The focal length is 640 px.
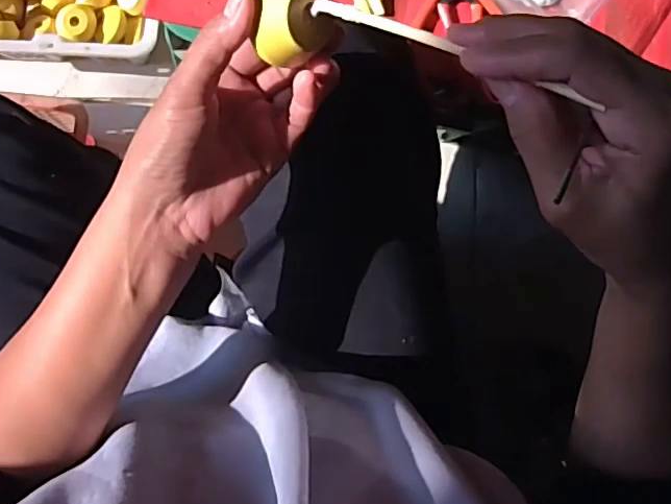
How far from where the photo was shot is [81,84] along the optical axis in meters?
0.749

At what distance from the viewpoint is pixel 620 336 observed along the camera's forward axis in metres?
0.295

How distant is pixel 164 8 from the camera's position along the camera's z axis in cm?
46.3

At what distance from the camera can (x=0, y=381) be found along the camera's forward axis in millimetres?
315

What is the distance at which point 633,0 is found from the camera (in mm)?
546

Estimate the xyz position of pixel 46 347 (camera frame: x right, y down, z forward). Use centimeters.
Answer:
(-15.0, 5.1, 30.8)

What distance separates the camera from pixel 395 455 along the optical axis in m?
0.309

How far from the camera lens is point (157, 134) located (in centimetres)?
28.1

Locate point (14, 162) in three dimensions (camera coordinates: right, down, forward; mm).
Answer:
(-254, -70, 461)

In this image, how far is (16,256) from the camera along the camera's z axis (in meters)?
0.440

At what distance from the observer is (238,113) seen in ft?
1.060

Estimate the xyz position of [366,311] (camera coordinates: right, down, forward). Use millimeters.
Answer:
(21, 40, 429)
